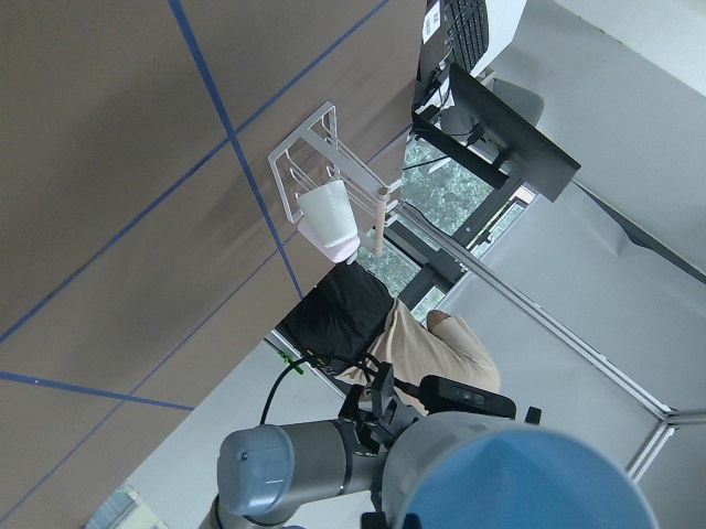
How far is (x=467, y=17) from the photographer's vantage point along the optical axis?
3.958 ft

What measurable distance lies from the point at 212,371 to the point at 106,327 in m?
0.523

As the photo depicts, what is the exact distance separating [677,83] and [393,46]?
1.742m

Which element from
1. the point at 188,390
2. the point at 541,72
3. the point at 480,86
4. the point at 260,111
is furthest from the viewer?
the point at 541,72

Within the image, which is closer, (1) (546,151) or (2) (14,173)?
(2) (14,173)

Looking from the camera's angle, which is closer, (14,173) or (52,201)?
(14,173)

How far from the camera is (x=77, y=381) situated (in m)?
0.754

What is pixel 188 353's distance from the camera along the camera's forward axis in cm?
101.8

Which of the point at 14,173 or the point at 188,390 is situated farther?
the point at 188,390

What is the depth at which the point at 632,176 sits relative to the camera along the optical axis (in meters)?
2.584

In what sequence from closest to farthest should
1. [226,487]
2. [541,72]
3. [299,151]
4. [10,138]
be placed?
1. [10,138]
2. [226,487]
3. [299,151]
4. [541,72]

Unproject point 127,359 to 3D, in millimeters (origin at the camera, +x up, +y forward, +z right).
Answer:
(-151, 835, -368)

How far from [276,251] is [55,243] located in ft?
1.683

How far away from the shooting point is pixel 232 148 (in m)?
0.669

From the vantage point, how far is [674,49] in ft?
6.644

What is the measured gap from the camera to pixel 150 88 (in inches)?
19.50

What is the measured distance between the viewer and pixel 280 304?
127.9 cm

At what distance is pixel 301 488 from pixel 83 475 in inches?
29.48

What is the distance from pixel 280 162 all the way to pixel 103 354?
0.390 meters

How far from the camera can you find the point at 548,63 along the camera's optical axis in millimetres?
2405

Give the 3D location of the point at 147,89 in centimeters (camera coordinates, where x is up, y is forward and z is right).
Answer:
(17.1, 49.3, -19.8)

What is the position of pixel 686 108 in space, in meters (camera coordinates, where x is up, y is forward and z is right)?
(0.646, 2.071, 1.352)

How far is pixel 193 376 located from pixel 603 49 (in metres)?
2.080
